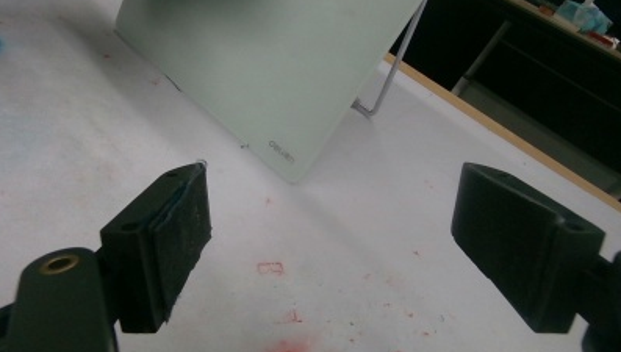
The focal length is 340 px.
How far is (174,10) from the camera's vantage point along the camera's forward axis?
255 mm

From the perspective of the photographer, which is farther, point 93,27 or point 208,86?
point 93,27

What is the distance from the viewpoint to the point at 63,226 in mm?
156

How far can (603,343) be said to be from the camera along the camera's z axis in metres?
0.064

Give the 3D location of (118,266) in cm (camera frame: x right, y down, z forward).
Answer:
(-3.7, 1.7, 6.5)

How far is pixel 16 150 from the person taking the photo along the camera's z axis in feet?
0.569

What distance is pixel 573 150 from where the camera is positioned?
1468 mm

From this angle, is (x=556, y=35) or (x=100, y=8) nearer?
(x=100, y=8)

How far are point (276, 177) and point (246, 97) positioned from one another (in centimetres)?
6.0

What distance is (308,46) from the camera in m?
0.215

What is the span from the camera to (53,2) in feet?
0.924

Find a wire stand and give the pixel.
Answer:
(388, 79)

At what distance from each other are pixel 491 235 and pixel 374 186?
0.175 m

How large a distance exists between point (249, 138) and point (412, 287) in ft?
0.474

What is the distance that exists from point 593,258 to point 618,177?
5.948 ft

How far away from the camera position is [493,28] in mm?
1453

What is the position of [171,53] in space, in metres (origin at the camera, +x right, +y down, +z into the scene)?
(-0.108, -0.095, 0.261)

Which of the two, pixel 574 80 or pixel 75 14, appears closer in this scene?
pixel 75 14
